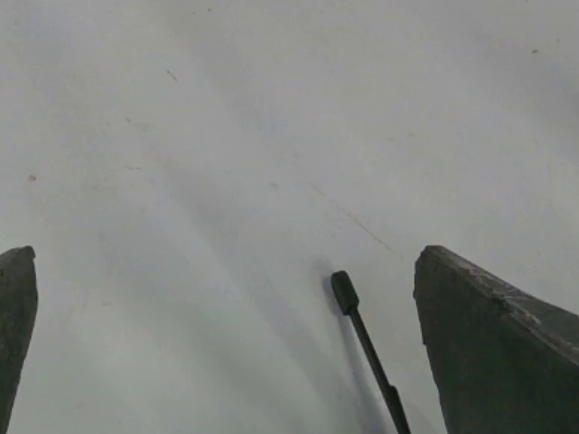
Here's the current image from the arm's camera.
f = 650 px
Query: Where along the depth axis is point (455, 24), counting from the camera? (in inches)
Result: about 16.8 in
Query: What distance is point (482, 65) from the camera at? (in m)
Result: about 0.417 m
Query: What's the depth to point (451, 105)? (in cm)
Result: about 40.4 cm
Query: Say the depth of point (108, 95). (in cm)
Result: about 38.2 cm
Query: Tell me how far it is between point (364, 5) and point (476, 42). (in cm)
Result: about 7.6 cm
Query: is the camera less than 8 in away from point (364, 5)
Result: no
